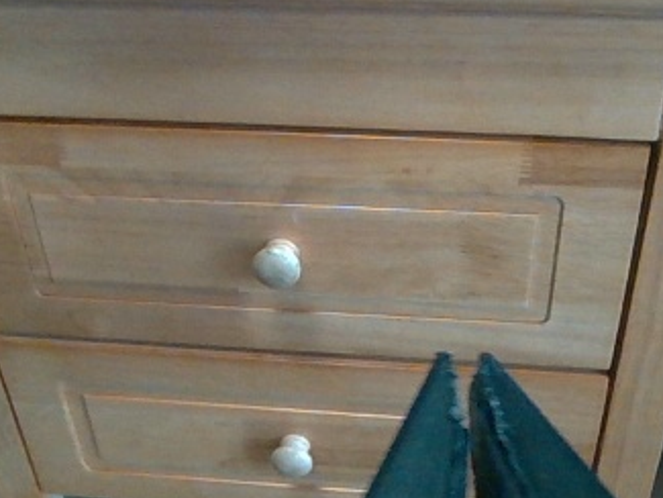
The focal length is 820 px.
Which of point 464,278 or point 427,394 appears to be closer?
point 427,394

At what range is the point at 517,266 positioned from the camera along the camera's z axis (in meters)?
0.425

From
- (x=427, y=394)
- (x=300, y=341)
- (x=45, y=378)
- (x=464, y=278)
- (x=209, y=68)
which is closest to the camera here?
(x=427, y=394)

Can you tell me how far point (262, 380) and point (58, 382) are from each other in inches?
5.28

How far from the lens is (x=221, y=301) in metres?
0.469

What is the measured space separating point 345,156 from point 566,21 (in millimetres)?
123

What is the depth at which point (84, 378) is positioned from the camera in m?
0.524

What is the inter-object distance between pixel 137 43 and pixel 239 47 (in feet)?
0.161

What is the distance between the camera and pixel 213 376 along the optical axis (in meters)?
0.505

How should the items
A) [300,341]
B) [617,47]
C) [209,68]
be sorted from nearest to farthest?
[617,47], [209,68], [300,341]

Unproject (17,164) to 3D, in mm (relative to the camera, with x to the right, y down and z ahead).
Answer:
(-164, -45, 433)

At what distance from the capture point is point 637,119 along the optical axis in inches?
14.44

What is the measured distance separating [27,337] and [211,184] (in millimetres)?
175

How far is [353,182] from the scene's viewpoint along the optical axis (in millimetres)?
408

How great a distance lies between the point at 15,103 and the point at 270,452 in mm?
269

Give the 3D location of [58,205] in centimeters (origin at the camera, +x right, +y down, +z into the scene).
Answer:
(-14.6, -2.4, 44.5)

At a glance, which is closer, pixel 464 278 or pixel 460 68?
pixel 460 68

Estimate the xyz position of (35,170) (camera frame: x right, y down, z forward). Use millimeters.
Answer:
(-155, -42, 433)

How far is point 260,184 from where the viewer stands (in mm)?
417

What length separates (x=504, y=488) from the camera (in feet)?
0.257

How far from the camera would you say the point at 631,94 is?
1.179ft

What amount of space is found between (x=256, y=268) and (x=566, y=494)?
1.184 ft

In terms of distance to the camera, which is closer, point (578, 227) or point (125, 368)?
point (578, 227)
